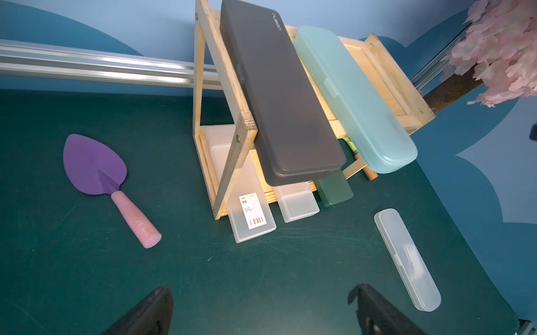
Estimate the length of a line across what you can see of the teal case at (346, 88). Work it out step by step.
True size ≈ 19.5 cm
Edge pixels: (305, 26), (399, 168)
Size in pixels = √((399 - 305)² + (168 - 26)²) = 170 px
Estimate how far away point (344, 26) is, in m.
0.42
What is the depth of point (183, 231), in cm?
30.7
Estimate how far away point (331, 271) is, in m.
0.37
